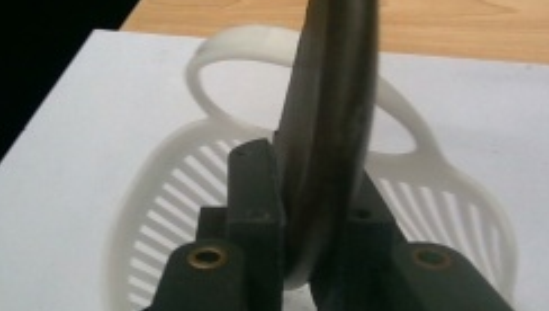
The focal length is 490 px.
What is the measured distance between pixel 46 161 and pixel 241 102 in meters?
0.19

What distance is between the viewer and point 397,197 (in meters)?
0.17

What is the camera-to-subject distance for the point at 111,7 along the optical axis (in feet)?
4.01

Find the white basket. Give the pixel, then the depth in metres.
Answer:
(154, 215), 0.205 metres

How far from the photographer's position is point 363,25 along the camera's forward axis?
0.07 metres

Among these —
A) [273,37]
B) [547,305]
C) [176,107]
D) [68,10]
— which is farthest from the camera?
[68,10]

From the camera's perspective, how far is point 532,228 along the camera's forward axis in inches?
8.33

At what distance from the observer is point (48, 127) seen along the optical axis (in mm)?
436

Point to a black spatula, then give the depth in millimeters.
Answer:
(334, 77), 69 millimeters

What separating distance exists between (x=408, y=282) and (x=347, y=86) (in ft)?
0.09

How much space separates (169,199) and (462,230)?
0.383ft

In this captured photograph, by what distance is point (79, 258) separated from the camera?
327 millimetres

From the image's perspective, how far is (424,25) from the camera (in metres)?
0.33

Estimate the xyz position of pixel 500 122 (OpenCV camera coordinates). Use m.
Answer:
(0.109, -0.016, 0.243)

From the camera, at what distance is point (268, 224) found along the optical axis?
7.7cm

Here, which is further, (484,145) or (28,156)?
(28,156)

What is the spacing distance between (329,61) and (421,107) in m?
0.21

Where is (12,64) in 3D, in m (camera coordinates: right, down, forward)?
(-0.572, -0.199, 1.028)

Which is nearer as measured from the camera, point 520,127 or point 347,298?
point 347,298
